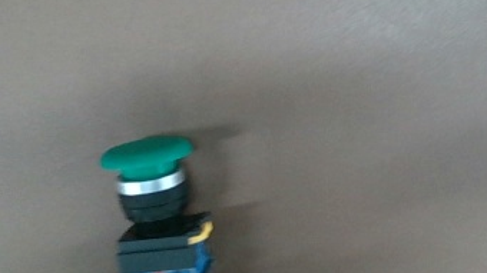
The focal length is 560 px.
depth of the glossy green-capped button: 23.3 centimetres
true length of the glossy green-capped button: 3.6 centimetres
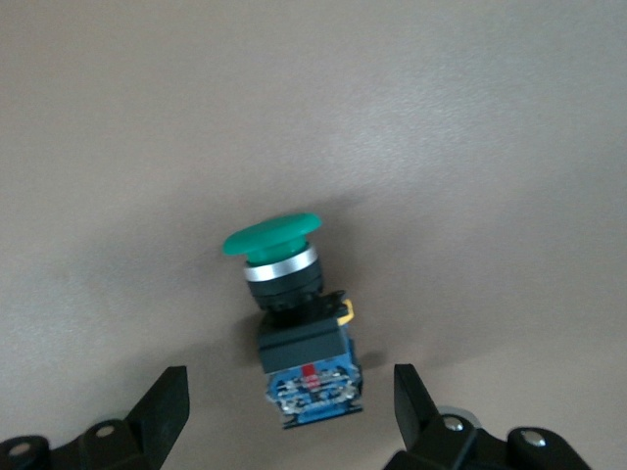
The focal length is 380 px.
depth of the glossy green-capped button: 14.3 centimetres
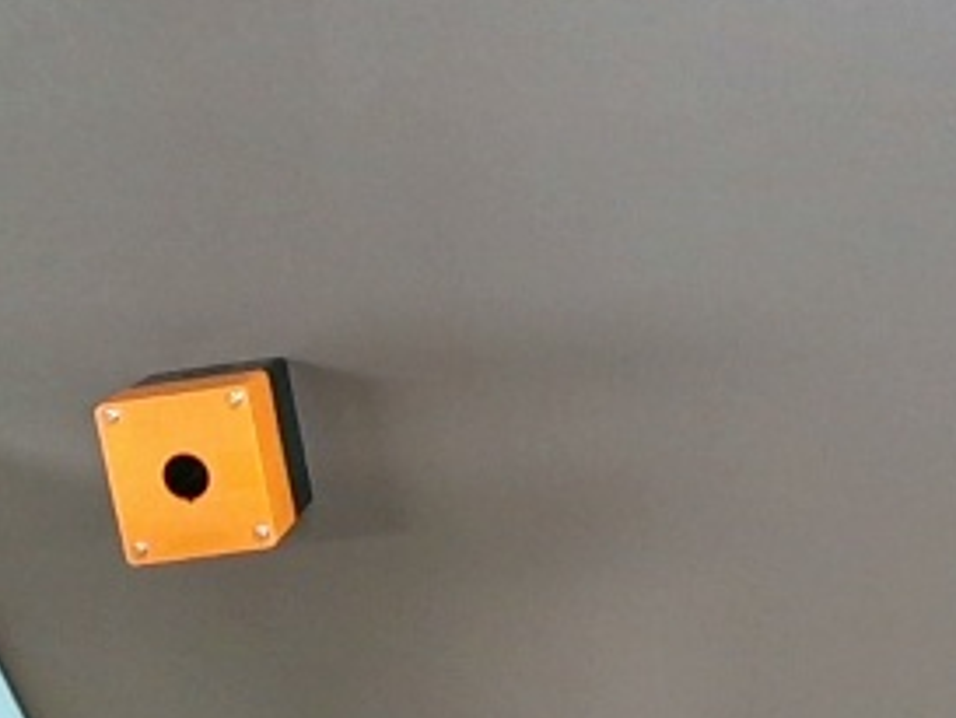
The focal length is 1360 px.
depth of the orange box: 61.8 centimetres
